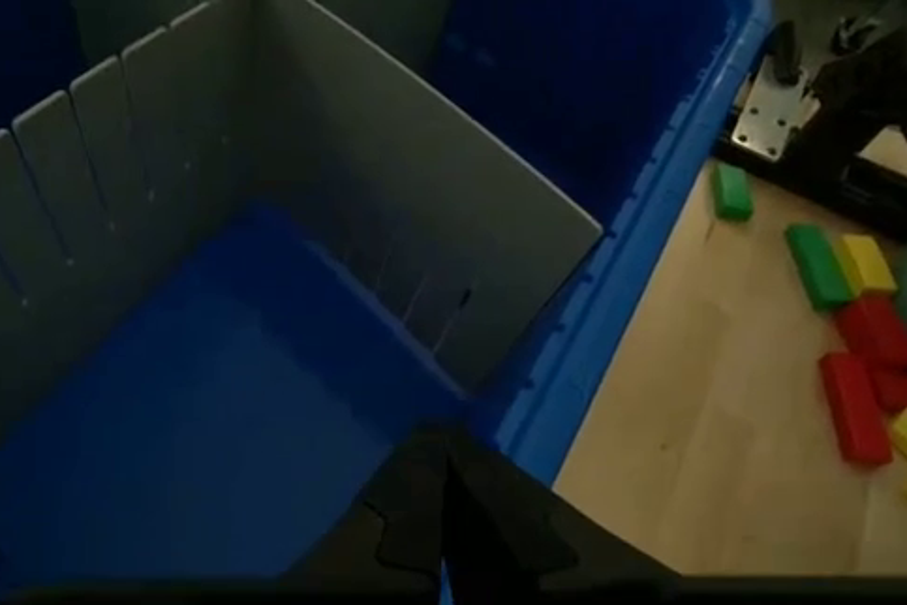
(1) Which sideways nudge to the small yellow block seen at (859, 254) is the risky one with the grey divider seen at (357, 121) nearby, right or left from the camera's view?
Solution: left
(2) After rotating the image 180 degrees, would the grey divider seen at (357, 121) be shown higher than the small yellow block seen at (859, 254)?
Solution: no
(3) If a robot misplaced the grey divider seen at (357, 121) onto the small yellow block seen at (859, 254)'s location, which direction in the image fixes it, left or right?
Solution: left
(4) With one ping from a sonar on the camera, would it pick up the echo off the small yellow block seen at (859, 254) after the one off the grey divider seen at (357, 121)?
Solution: yes
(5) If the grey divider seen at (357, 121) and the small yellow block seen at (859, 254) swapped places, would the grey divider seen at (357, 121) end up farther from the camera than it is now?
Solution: yes
